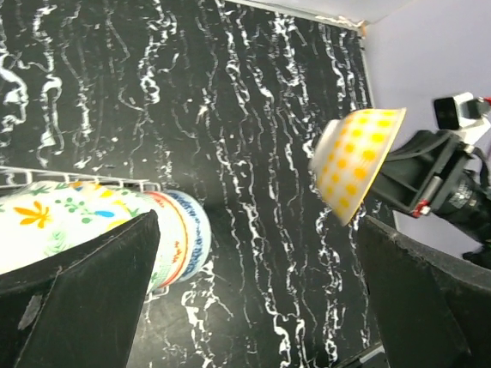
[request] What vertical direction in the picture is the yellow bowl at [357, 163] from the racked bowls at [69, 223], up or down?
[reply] up
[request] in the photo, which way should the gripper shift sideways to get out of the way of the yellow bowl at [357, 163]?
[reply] left
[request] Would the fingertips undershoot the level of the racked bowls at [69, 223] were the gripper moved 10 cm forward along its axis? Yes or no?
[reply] no
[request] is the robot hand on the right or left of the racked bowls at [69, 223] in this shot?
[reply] right
